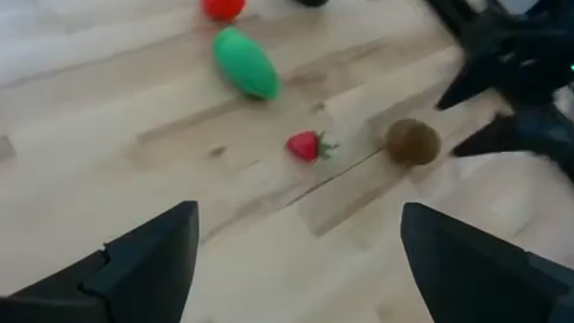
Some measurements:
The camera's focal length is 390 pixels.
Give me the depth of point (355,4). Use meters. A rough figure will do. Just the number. 0.59
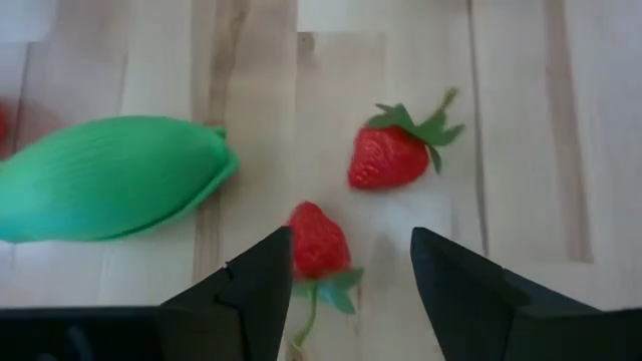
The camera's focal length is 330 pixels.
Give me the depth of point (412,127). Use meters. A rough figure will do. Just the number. 0.12
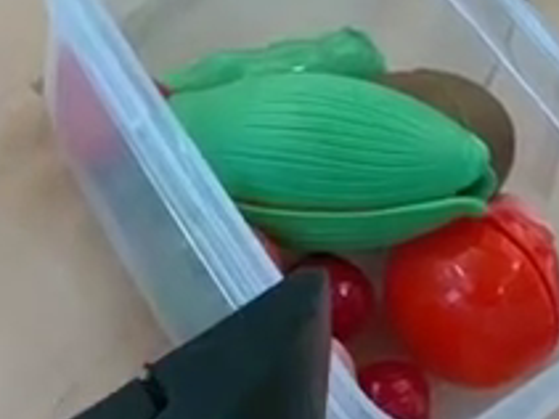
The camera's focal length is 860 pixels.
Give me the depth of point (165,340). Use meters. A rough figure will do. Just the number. 0.21
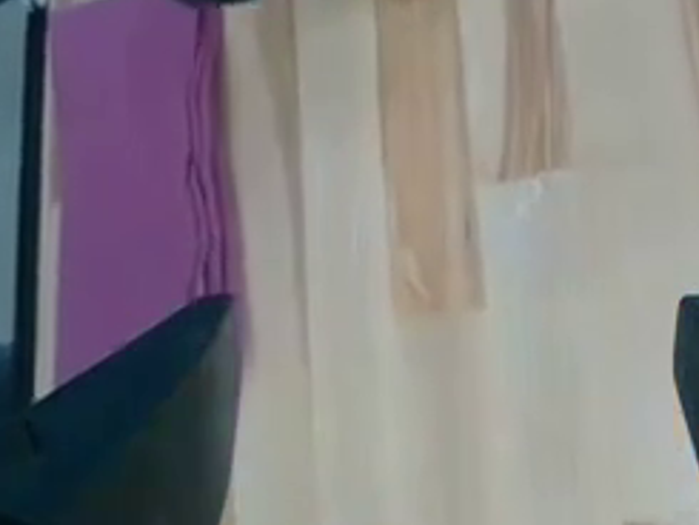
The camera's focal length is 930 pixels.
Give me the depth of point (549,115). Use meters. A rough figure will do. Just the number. 0.36
